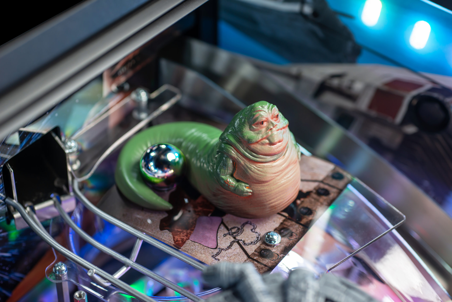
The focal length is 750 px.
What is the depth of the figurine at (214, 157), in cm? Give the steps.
Edge pixels: (121, 191), (299, 150)
Real size ≈ 10.3 cm
Size in the image = √((299 - 121)² + (191 - 150)²) = 183 px
Depth = focal length · real size / size in the image = 750 · 10.3 / 183 = 42.2 cm
